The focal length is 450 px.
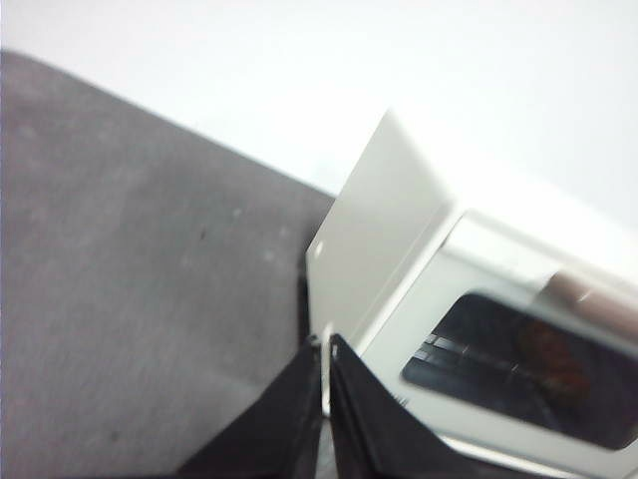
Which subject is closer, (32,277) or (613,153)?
(32,277)

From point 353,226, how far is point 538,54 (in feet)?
1.529

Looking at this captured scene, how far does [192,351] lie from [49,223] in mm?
170

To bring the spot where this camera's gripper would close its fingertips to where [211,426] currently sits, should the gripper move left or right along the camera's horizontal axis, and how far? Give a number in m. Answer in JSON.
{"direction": "left", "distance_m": 0.075}

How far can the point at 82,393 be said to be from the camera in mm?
274

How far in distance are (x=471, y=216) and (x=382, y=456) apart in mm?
202

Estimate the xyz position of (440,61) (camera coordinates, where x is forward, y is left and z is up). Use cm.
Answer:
(65.5, -16.4, 25.7)

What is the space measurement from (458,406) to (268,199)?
391 mm

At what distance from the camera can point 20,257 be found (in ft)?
1.103

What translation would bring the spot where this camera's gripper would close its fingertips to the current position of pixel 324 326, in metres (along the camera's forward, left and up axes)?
(0.224, 0.002, -0.042)

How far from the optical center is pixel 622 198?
30.63 inches

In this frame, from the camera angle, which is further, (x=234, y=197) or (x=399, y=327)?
(x=234, y=197)

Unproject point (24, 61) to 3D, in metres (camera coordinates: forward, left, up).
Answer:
(0.613, 0.409, 0.242)

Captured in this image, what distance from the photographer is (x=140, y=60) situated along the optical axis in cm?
64.4

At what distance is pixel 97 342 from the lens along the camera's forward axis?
1.010ft

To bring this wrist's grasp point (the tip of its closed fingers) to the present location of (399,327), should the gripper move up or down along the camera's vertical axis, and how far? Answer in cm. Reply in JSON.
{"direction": "down", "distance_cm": 2.9}

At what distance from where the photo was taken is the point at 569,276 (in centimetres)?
27.1

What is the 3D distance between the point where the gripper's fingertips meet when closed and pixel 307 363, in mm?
34

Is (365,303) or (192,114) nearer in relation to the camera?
(365,303)

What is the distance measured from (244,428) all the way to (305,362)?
26 millimetres

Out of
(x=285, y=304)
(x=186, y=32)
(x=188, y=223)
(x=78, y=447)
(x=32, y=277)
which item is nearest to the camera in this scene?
(x=78, y=447)

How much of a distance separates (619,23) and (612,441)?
56.5 centimetres

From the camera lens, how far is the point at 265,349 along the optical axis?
381mm

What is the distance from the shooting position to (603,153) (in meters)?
0.735

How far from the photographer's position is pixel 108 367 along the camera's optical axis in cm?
29.6

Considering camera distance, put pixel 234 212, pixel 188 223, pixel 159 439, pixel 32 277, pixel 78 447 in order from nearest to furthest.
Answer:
pixel 78 447 → pixel 159 439 → pixel 32 277 → pixel 188 223 → pixel 234 212

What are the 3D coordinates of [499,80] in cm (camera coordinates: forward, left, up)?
(67.1, -25.6, 23.6)
